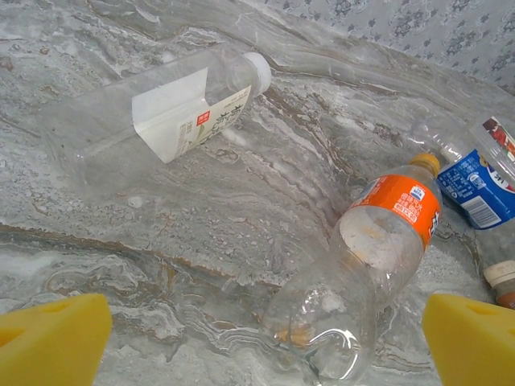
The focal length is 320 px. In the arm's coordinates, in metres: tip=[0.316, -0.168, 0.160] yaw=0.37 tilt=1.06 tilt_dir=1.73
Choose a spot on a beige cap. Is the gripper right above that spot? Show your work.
Beige cap: pixel (500, 273)
Going straight down, the gripper lands at: (187, 357)
Offset right in the picture ≈ 0.303 m
Offset up in the picture ≈ 0.086 m
Picture right, in the arm's axes = (cos(yaw), sin(yaw)) = (cos(0.37), sin(0.37)) = (0.932, 0.362)
Picture up, in the arm's axes = (-sin(yaw), cos(yaw)) = (-0.362, 0.932)
Move = offset right × picture right + offset up × picture up = 0.303 × (0.932, 0.362) + 0.086 × (-0.362, 0.932) = (0.251, 0.190) m
Target = tip + move = (0.316, -0.168) + (0.251, 0.190) = (0.567, 0.022) m
Length of the move = √(0.251² + 0.190²) = 0.315 m
Lined up (within 0.02 m)? 0.315 ≥ 0.02, so no
